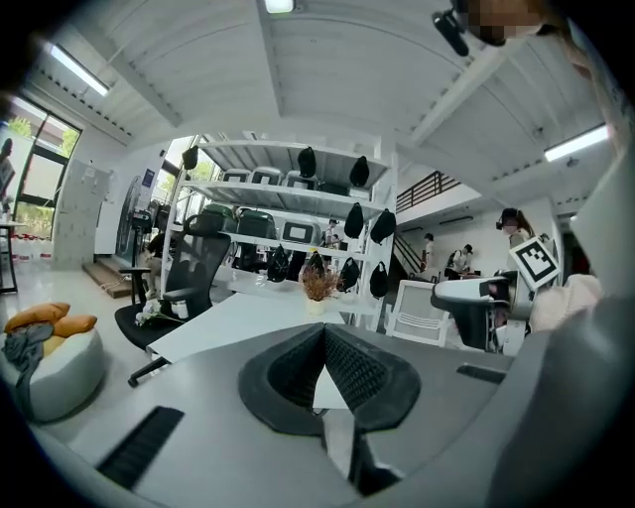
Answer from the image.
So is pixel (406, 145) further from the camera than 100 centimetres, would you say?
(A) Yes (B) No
(A) Yes

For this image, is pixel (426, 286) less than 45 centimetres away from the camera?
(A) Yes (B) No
(B) No

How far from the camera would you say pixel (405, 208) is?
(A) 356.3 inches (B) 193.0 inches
(B) 193.0 inches

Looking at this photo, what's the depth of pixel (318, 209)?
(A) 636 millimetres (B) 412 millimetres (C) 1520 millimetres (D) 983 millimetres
(C) 1520 millimetres

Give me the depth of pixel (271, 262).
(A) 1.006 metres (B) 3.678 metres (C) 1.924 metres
(A) 1.006 metres

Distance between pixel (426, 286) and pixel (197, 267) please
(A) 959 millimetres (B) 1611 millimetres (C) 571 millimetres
(B) 1611 millimetres

